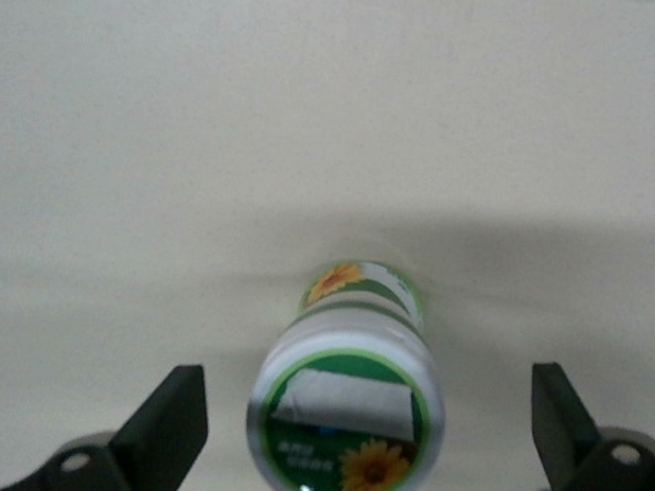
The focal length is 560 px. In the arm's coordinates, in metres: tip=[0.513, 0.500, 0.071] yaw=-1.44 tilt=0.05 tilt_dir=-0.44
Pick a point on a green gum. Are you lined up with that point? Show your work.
Green gum: pixel (352, 405)
Where the gripper would land: (371, 368)
Error right in the picture ≈ -0.005 m
Error up in the picture ≈ -0.005 m
Picture right, in the arm's axes = (cos(yaw), sin(yaw)) = (cos(-1.44), sin(-1.44)) = (0.130, -0.991)
Picture up, in the arm's axes = (-sin(yaw), cos(yaw)) = (0.991, 0.130)
Move = error right × picture right + error up × picture up = -0.005 × (0.130, -0.991) + (-0.005) × (0.991, 0.130) = (-0.006, 0.004) m
Target = tip + move = (0.513, 0.500) + (-0.006, 0.004) = (0.507, 0.504) m
Length of the move = √((-0.006)² + 0.004²) = 0.007 m
Lined up (within 0.02 m)? 0.007 < 0.02, so yes
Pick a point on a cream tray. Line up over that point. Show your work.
Cream tray: pixel (372, 48)
Where the gripper would land: (371, 368)
Error right in the picture ≈ -0.001 m
Error up in the picture ≈ 0.099 m
Picture right, in the arm's axes = (cos(yaw), sin(yaw)) = (cos(-1.44), sin(-1.44)) = (0.130, -0.991)
Picture up, in the arm's axes = (-sin(yaw), cos(yaw)) = (0.991, 0.130)
Move = error right × picture right + error up × picture up = -0.001 × (0.130, -0.991) + 0.099 × (0.991, 0.130) = (0.098, 0.014) m
Target = tip + move = (0.513, 0.500) + (0.098, 0.014) = (0.611, 0.514) m
Length of the move = √(0.098² + 0.014²) = 0.099 m
Lined up before moving (within 0.02 m)? 0.099 ≥ 0.02, so no
